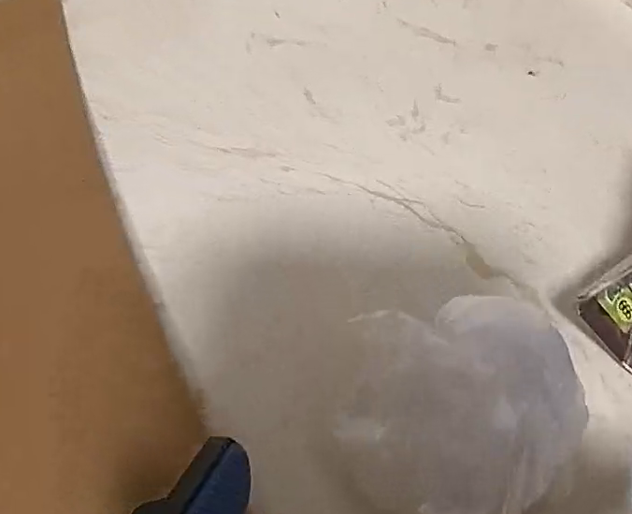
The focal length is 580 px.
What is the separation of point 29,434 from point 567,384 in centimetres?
17.2

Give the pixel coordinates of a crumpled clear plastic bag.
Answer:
(461, 417)

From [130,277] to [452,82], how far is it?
17.2 centimetres

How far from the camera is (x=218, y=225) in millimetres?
224

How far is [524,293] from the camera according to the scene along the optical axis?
7.90 inches

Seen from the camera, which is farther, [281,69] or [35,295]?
[281,69]

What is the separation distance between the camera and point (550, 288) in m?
0.201

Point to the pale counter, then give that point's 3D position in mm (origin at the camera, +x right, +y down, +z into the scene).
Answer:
[321, 117], at (1, -62, 255)

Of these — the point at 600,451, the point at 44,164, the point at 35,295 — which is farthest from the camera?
the point at 44,164

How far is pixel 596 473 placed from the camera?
0.162 metres

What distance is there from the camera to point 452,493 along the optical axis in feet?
0.472

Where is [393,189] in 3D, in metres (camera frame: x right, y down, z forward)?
(0.031, -0.027, 0.230)

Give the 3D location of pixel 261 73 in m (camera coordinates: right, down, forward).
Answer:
(-0.029, -0.089, 0.274)

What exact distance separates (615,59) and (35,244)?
30.5cm

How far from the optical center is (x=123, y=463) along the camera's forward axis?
16.7 centimetres

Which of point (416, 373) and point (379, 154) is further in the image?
point (379, 154)

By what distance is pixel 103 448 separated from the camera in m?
0.170

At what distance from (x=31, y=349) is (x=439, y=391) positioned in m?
0.144

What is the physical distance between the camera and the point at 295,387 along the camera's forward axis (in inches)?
7.32
